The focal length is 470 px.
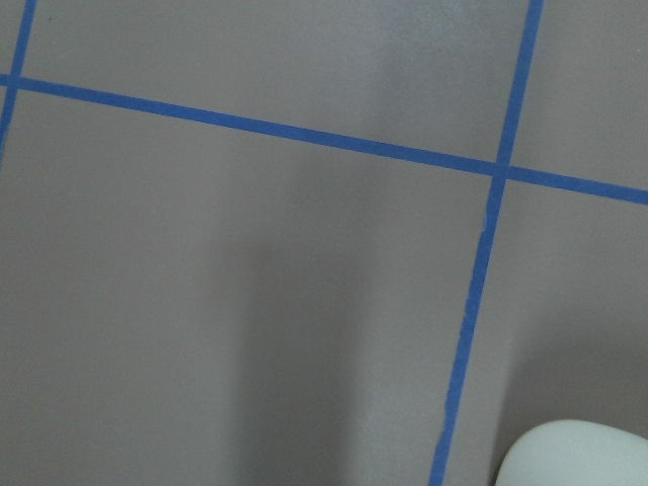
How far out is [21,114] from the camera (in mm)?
388

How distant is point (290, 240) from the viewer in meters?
0.361

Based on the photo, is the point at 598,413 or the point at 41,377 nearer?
the point at 598,413

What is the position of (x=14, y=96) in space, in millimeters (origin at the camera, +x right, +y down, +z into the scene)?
(-259, -121, 389)

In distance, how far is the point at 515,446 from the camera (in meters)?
0.323

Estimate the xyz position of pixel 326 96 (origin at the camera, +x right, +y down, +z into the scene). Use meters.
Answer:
(0.001, -0.111, 0.360)

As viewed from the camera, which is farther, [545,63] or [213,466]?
[213,466]

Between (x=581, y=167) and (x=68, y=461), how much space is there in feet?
1.503

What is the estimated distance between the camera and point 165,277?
37.1 centimetres

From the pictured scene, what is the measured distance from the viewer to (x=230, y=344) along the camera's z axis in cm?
36.5

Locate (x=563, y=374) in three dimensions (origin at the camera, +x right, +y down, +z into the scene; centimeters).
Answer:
(17.1, 9.5, 33.6)

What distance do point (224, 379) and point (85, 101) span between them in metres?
0.251

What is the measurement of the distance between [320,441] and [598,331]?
219 millimetres

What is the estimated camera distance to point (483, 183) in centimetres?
34.5

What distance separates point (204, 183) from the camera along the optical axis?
36.9 centimetres

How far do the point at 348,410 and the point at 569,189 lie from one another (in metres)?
0.230

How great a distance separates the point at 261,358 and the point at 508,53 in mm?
295

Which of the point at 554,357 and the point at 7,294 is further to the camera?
the point at 7,294

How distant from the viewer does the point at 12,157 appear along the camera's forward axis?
1.274 ft

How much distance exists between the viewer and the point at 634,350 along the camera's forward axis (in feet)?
1.087

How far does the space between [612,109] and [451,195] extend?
5.08 inches
